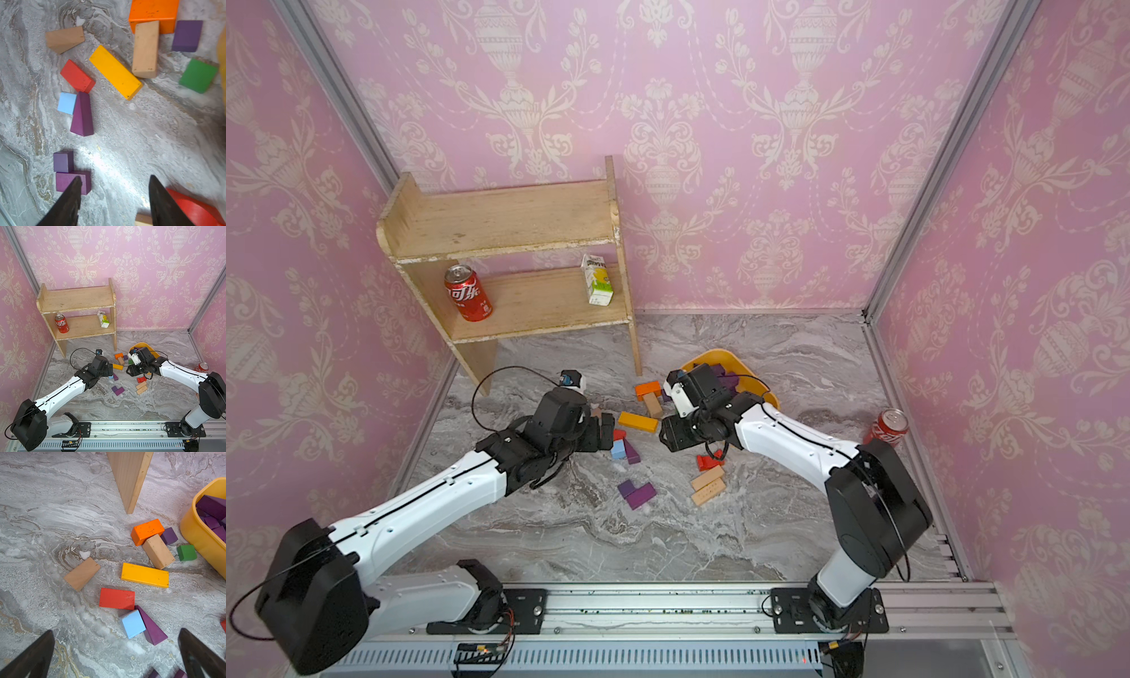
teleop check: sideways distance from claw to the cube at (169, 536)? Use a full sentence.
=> The arm's lateral step to align the jaws with the cube at (169, 536) is 4.5 inches to the right.
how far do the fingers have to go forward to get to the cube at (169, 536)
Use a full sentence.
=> The gripper's remaining advance to be level with the cube at (169, 536) is 8.1 inches.
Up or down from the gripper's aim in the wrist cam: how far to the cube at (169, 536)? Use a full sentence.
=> To line the gripper up with the cube at (169, 536) in its own frame, it must move 0.5 inches up.
